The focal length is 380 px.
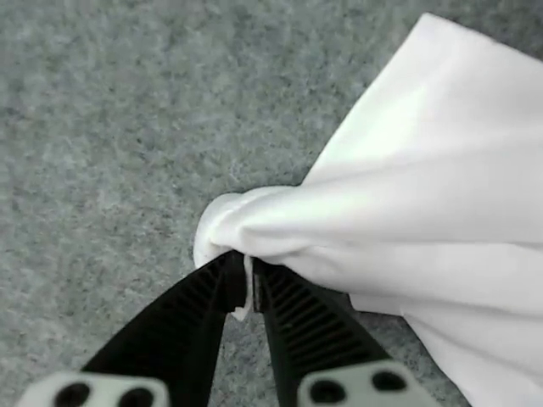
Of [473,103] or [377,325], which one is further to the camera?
[377,325]

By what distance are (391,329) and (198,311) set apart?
7.0 centimetres

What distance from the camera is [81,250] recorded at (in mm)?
132

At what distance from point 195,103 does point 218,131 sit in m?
0.010

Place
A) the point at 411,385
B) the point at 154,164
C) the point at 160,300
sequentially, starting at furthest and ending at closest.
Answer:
1. the point at 154,164
2. the point at 160,300
3. the point at 411,385

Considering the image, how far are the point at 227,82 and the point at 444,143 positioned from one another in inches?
2.58

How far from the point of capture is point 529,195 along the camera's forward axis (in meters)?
0.111

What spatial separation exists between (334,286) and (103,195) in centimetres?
8.1

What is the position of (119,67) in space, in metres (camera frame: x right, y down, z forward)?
(-0.042, -0.039, 0.115)

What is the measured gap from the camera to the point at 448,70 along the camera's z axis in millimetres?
107

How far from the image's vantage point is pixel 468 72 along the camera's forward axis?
106mm

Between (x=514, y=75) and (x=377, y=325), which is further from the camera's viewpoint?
(x=377, y=325)

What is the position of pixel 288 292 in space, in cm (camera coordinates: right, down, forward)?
(0.8, 2.6, 10.8)

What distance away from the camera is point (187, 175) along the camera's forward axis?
12.2cm

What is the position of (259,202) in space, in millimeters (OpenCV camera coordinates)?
(-1, 1, 118)

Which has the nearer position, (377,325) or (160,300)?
(160,300)

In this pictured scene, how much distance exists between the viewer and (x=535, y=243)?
4.57 inches

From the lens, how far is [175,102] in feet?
0.382

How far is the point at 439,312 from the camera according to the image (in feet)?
0.411

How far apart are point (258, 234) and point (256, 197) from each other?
0.012m

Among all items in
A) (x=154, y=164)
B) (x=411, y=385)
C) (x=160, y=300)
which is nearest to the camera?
(x=411, y=385)

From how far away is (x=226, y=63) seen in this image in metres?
0.112

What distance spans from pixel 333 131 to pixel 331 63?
0.019 meters
